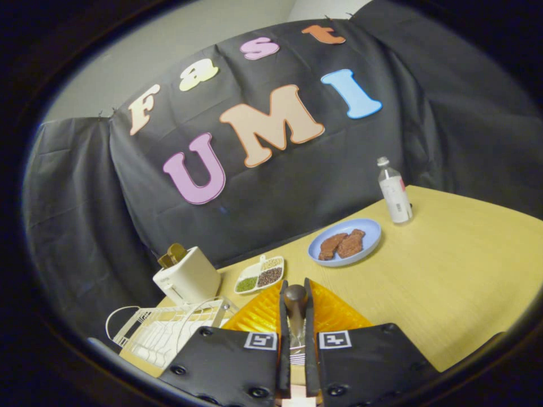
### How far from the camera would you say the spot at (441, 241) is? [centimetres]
25.8 cm.

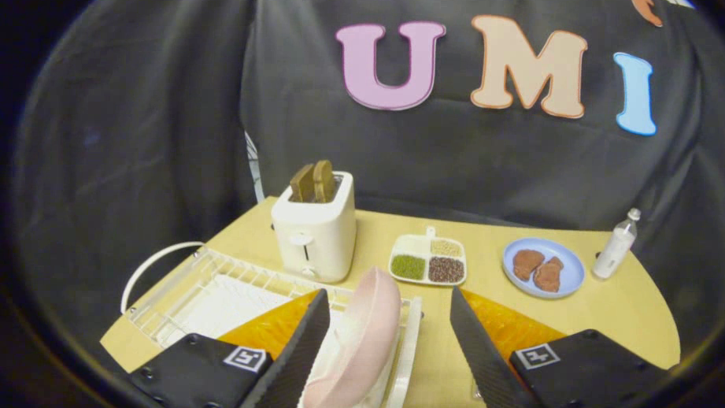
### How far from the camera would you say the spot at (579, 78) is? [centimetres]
44.5 cm.

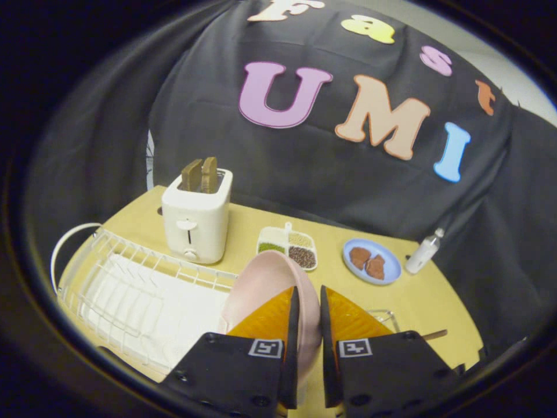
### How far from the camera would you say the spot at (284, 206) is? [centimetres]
77.8 cm.

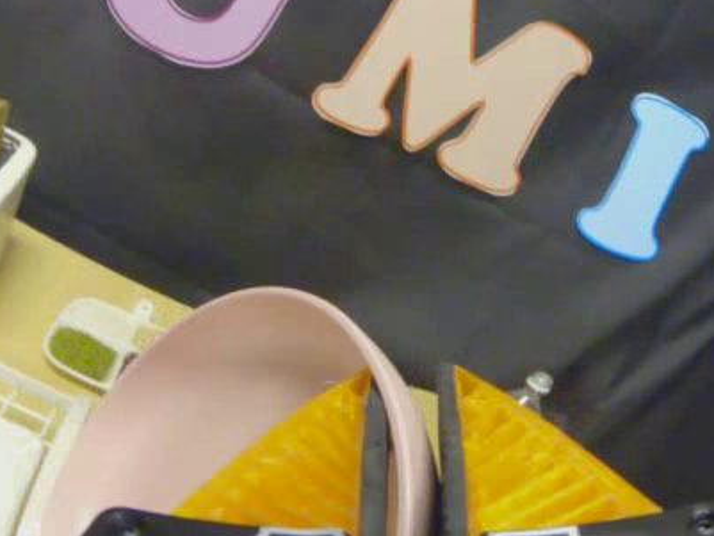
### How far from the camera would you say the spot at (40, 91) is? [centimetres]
75.3 cm.

